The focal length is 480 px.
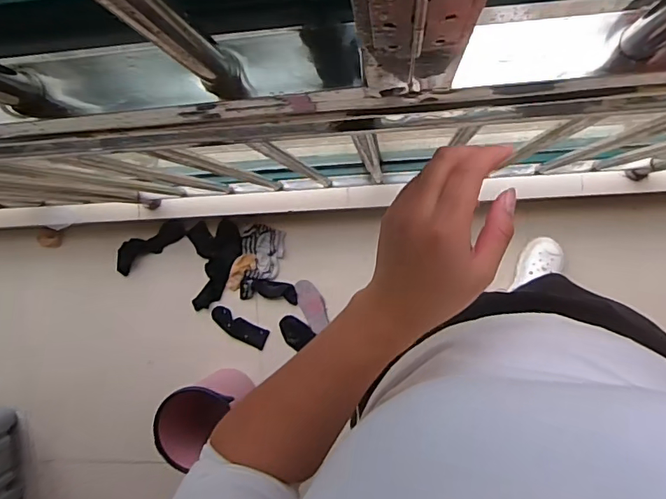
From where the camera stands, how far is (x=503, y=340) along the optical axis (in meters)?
0.365

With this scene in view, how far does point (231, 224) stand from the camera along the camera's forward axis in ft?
4.783

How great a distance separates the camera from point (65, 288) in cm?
169.6

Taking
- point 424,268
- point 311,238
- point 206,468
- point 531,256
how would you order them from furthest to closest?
point 311,238, point 531,256, point 206,468, point 424,268

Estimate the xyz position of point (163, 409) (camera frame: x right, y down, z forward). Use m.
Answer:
(-0.433, 0.408, 1.231)

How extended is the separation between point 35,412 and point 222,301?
2.319 feet

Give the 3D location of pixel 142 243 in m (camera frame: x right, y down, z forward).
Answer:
(-0.575, -0.018, 1.461)

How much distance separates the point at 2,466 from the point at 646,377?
1724 mm

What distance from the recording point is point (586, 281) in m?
1.478

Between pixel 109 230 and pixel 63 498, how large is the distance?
2.875ft

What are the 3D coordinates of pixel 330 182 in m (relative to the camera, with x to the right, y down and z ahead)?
(-0.006, -0.166, 1.185)

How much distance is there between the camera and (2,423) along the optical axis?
1.435 meters

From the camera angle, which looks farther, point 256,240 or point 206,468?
point 256,240

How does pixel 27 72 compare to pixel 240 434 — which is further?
pixel 240 434

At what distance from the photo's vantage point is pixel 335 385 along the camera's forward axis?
1.110 feet

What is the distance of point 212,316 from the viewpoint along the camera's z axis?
1.463 metres

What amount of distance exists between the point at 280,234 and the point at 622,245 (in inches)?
40.17

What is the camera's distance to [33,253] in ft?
5.238

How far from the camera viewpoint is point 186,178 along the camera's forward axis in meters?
1.150

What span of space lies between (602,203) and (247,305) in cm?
108.7

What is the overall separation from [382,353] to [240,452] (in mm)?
151

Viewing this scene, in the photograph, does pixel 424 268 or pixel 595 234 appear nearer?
pixel 424 268

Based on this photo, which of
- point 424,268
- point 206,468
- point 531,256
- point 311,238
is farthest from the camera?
point 311,238
